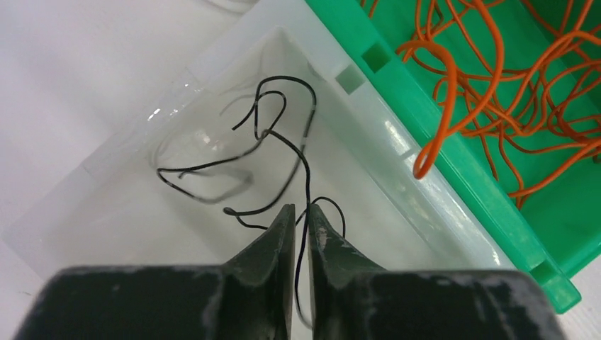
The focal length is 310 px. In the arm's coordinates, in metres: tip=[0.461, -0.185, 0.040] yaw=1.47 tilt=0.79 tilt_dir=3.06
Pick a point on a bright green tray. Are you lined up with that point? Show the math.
Bright green tray: pixel (566, 228)
Going straight down, the gripper lands at: (302, 199)
Gap right in the image ≈ 0.128 m
Gap up in the image ≈ -0.009 m
Image right, in the arm's axes = (cos(yaw), sin(yaw)) = (cos(1.47), sin(1.47)) = (0.101, 0.995)
Image up, in the arm's axes = (-sin(yaw), cos(yaw)) = (-0.995, 0.101)
Move = gap right × image right + gap up × image up = 0.128 × (0.101, 0.995) + (-0.009) × (-0.995, 0.101) = (0.022, 0.126) m
Goal = tip + move = (0.461, -0.185) + (0.022, 0.126) = (0.483, -0.059) m
Distance to move = √(0.022² + 0.126²) = 0.128 m
Lined up (within 0.02 m)? 0.128 ≥ 0.02, so no
